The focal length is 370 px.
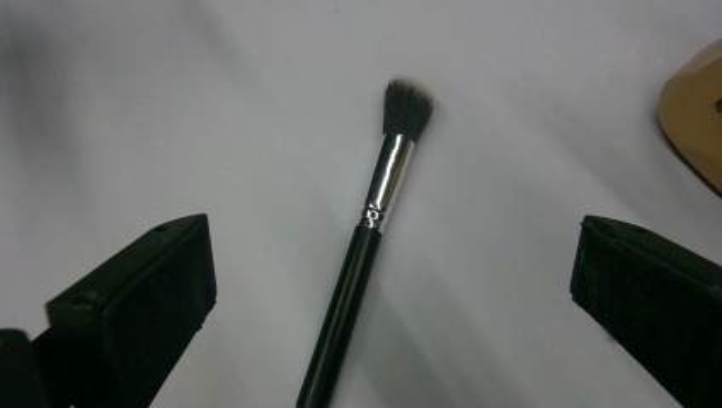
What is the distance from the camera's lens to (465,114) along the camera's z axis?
176 millimetres

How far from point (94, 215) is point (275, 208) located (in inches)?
3.63

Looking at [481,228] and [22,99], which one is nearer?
[481,228]

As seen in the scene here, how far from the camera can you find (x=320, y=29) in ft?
0.691

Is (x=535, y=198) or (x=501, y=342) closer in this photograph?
(x=501, y=342)

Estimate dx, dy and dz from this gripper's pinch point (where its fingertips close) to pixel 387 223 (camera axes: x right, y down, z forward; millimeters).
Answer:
(3, 2, 46)

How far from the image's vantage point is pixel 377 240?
150 millimetres

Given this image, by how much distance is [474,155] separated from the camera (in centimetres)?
16.7

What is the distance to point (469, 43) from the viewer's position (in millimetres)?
193

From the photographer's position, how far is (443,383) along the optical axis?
0.133m

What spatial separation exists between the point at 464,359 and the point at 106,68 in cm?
25.0

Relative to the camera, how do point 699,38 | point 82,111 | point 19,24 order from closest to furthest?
point 699,38
point 82,111
point 19,24

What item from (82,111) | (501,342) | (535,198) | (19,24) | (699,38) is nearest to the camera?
(501,342)

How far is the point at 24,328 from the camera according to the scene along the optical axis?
0.161m

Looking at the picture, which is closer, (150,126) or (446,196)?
(446,196)

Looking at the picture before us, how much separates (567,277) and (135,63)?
0.254 metres

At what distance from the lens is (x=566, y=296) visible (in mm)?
139

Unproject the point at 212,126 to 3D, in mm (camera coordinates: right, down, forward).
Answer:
(-77, -40, 193)

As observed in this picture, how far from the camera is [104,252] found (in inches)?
6.74

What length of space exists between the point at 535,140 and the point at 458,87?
4.5 cm

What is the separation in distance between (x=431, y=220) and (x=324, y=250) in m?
0.047

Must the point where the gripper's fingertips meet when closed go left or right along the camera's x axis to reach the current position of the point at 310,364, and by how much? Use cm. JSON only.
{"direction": "left", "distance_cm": 2.7}

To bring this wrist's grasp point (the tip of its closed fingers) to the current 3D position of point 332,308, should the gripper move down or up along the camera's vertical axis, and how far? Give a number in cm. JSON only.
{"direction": "down", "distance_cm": 3.3}

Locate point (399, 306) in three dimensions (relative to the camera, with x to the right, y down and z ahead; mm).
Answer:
(15, 41, 145)

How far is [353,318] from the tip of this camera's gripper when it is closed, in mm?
48

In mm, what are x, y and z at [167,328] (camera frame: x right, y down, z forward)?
(-34, 22, 64)

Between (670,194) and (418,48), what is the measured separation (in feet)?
0.434
